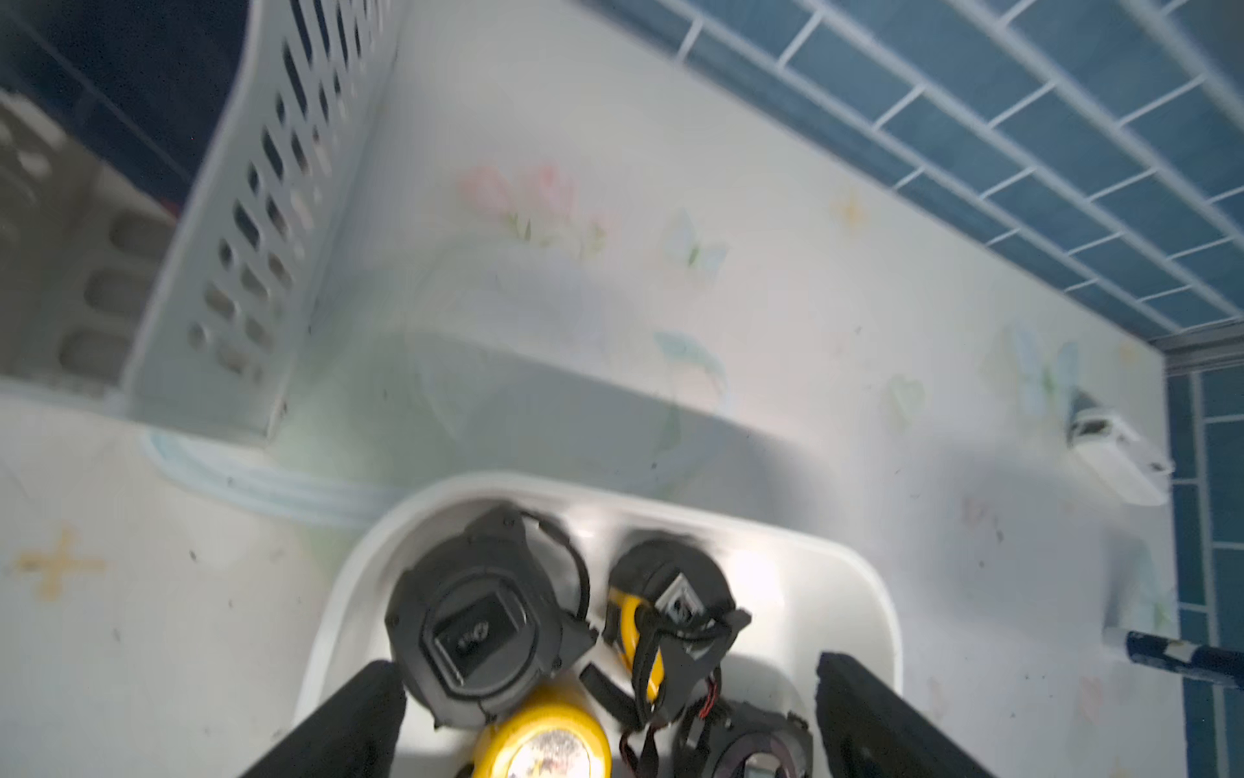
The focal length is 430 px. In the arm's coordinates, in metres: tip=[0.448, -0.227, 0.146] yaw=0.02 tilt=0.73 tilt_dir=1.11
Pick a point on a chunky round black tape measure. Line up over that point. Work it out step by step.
Chunky round black tape measure: pixel (486, 628)
Going straight down, the gripper lands at: (524, 587)
Error right in the image: about -0.014 m
Error up in the image: about -0.014 m
Image right, in the arm's axes = (cos(yaw), sin(yaw)) = (cos(0.02), sin(0.02)) = (1.000, 0.020)
Image up, in the arm's axes = (-sin(yaw), cos(yaw)) = (-0.020, 1.000)
Move = error right * image right + error up * image up = -0.014 * (1.000, 0.020) + (-0.014) * (-0.020, 1.000) = (-0.014, -0.014) m
Target = tip + move = (0.448, -0.227) + (-0.014, -0.014) = (0.434, -0.241) m
Length of the move = sqrt((-0.014)^2 + (-0.014)^2) = 0.01980 m
Lined up already (within 0.02 m)? 0.01980 < 0.02, so yes
